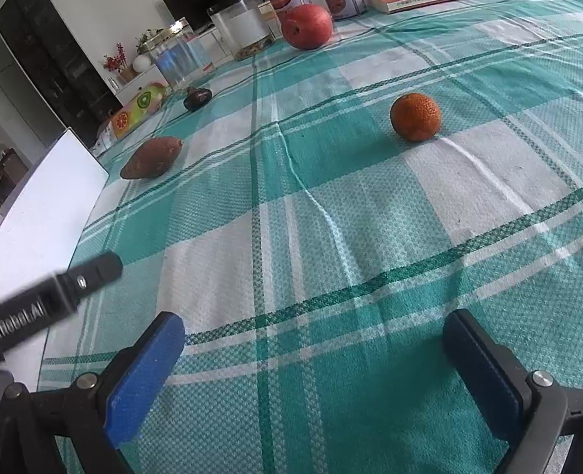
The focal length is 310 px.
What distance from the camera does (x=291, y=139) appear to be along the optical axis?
0.747 feet

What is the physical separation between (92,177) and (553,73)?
20.91 inches

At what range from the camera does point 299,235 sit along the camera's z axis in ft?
0.544

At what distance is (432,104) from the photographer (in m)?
0.157

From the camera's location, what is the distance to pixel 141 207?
27.4 cm

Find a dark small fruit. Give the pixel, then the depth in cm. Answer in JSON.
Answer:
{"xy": [197, 97], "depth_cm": 37.2}

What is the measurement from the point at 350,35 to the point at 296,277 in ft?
1.165

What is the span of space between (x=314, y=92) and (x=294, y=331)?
0.730ft

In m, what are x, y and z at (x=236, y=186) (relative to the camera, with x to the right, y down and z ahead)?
(-0.040, -0.037, 0.220)

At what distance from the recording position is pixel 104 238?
27.7cm

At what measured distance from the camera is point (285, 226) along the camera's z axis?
174mm

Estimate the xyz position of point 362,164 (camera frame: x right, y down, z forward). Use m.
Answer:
(0.043, -0.044, 0.180)

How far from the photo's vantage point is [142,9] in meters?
2.030

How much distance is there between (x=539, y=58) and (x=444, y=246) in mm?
225

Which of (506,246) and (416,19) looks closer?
(506,246)

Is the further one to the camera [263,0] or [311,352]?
[263,0]

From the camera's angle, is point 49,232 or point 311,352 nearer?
point 311,352

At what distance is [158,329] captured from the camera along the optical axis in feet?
0.327

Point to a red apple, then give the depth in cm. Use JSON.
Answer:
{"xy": [307, 25], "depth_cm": 32.3}
